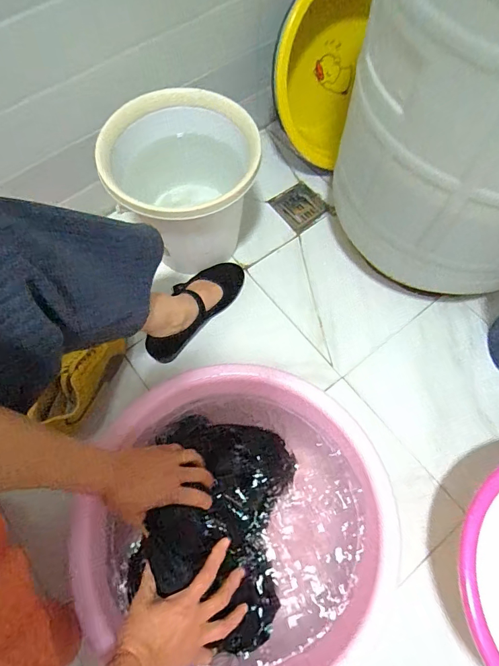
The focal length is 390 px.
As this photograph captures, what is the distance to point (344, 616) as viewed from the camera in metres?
0.514

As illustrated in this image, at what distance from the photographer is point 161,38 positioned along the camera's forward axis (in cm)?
64.6

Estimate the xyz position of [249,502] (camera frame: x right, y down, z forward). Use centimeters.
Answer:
(0.0, 24.5, 57.2)

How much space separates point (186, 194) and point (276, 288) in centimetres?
25.7

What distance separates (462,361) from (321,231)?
0.393 m

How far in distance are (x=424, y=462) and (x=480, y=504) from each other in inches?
5.33

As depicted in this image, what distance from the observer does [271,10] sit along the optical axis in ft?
2.375

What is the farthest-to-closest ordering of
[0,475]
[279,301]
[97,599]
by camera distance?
[279,301] > [97,599] > [0,475]

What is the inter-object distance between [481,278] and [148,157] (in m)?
0.618

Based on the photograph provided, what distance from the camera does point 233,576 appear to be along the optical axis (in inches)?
20.49

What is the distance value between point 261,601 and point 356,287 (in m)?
0.579

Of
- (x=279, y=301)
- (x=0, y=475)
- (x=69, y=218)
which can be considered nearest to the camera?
(x=0, y=475)

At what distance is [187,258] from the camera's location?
30.41 inches

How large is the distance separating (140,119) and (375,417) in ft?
2.168

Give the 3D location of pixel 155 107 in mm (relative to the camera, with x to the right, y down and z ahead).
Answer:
(-159, -382, 669)

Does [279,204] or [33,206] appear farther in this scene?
[279,204]

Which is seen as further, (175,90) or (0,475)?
(175,90)

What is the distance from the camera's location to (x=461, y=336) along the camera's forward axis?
765mm

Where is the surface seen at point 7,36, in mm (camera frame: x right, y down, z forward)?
(-316, -387, 516)

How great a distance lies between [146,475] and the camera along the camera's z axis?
0.490 m

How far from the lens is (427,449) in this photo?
0.684 meters

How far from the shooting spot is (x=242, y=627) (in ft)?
1.723

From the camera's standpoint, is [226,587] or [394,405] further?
[394,405]
